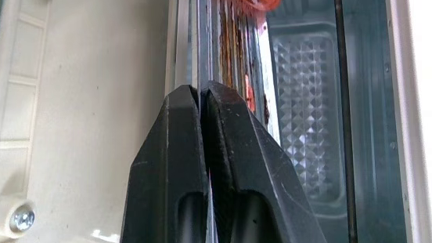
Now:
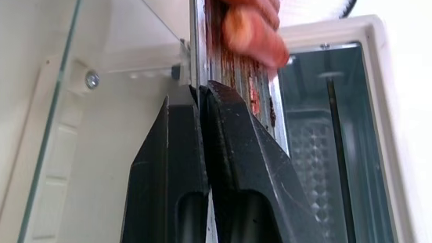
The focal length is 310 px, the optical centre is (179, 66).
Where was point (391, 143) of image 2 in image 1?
[404, 42]
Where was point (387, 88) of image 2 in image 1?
out of view
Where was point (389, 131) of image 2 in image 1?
[403, 30]
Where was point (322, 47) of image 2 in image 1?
out of view
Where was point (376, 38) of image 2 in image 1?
out of view
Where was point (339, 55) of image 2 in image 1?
out of view
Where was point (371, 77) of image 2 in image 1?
out of view
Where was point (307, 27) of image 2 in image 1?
out of view
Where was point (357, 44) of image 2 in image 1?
out of view
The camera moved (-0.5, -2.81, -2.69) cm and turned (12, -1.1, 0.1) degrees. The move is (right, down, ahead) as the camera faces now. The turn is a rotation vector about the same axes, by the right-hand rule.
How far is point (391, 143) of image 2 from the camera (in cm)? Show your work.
Same point in image 1: (404, 42)
Lens distortion: small
With the camera's turn undone = (404, 42) rotated by (-12, 1.1, -0.1) degrees = (415, 107)
Shift in y = 107 - 143 = -36 px
Pixels from centre = 107 - 66 = 41 px
Depth = (focal length × move down - pixels from centre × move ahead) / shift = (310 × (-2.81) - 41 × (-2.69)) / (-36) = (-871.1 - (-110.29)) / (-36) = -760.81 / (-36) = 21.1 cm
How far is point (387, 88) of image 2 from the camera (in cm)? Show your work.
Same point in image 1: out of view, so can't triangulate
Estimated depth ≈ 21.5 cm
